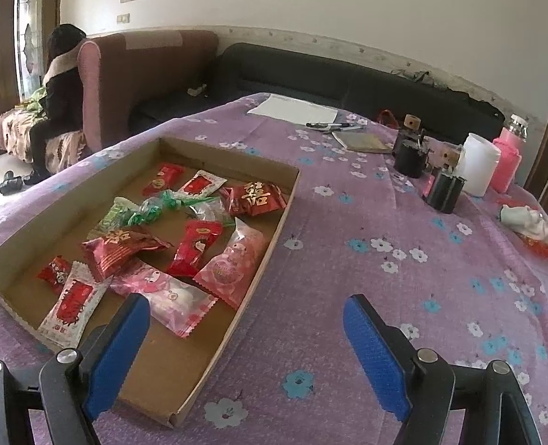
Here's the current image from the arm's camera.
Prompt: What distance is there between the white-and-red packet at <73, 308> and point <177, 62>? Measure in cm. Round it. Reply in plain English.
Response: Straight-line distance, the white-and-red packet at <73, 308> to point <177, 62>: 163 cm.

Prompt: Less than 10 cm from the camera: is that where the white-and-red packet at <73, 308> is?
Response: no

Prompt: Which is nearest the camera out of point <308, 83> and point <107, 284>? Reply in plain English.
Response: Comparing how far point <308, 83> and point <107, 284> are from the camera, the nearer is point <107, 284>.

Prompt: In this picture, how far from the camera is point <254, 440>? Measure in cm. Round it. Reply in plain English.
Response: The depth of point <254, 440> is 14 cm.

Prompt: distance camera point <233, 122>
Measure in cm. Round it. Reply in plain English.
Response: Relative to the camera, point <233, 122> sits at a depth of 55 cm.

